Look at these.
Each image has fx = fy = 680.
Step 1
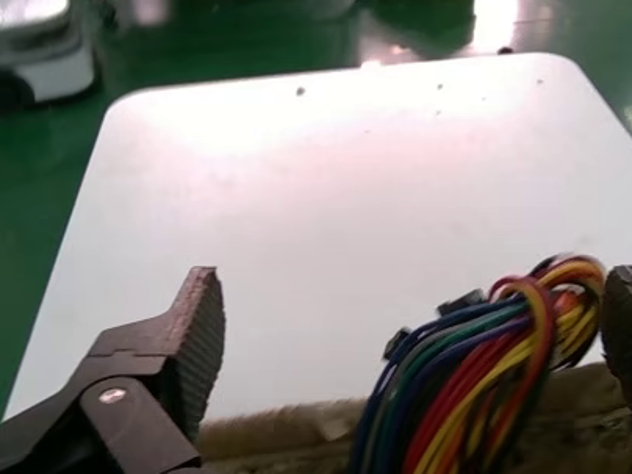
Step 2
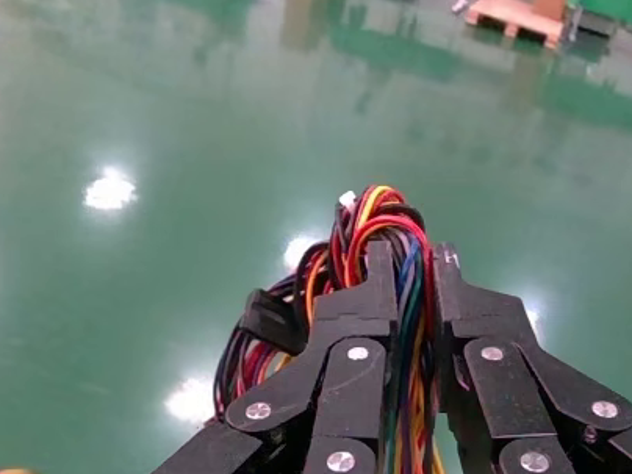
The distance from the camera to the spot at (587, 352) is 228 centimeters.
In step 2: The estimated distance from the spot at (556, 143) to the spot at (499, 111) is 44 centimeters.
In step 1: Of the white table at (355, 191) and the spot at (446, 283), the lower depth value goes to the spot at (446, 283).
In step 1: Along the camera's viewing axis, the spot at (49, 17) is 214 centimeters out.
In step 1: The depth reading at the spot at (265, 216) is 67 centimeters.
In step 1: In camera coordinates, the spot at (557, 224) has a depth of 62 centimeters.
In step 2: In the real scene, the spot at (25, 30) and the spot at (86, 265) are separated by 209 centimeters, point to point.
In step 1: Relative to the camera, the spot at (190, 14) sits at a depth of 282 centimeters.
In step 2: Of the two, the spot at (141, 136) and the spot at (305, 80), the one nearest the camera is the spot at (141, 136).
